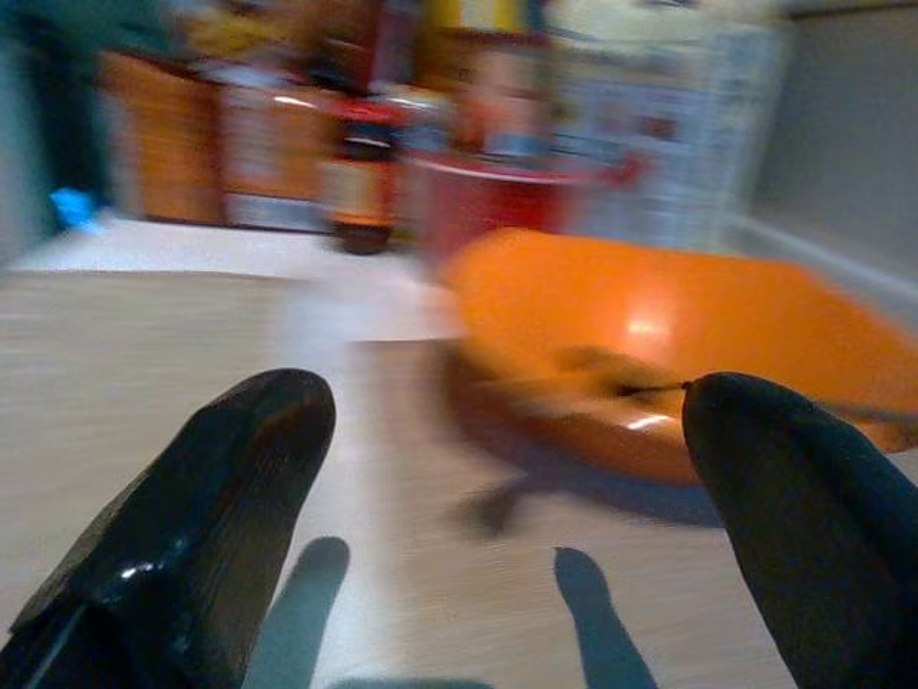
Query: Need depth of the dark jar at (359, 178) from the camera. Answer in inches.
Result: It's 17.6 in away.
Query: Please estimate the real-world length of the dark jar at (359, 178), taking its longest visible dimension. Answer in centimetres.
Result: Somewhere around 11.5 cm.
